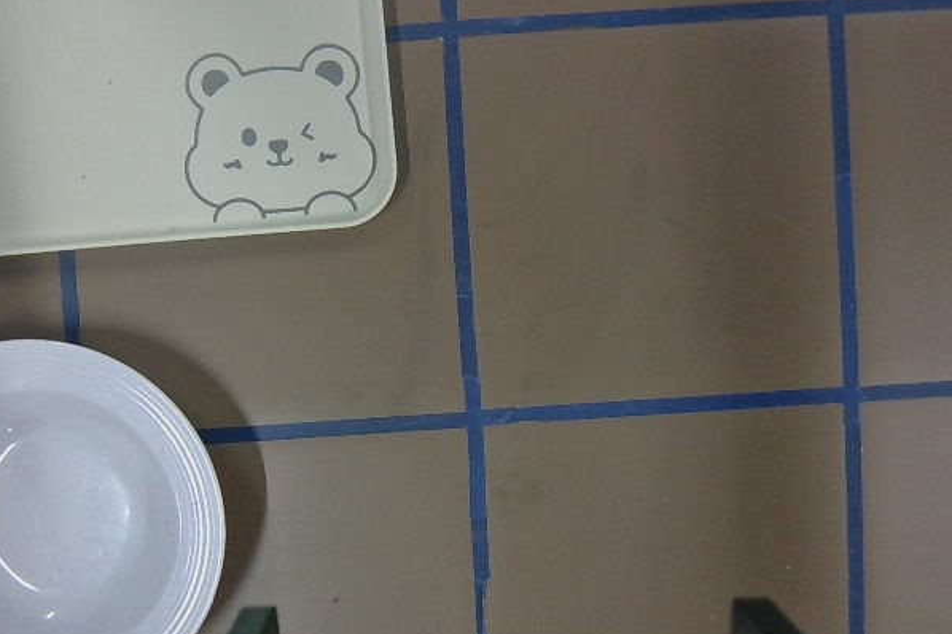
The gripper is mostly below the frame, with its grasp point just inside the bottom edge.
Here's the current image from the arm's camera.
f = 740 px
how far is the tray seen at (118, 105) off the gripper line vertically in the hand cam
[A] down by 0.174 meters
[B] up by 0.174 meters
B

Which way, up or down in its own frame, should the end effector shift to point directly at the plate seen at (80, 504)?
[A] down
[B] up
A

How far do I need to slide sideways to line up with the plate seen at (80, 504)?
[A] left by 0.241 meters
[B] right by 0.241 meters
A

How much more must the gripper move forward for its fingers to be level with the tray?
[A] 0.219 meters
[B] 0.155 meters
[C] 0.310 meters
C

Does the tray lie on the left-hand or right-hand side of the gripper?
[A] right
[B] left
B

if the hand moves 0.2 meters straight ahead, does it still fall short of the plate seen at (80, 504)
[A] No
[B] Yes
B

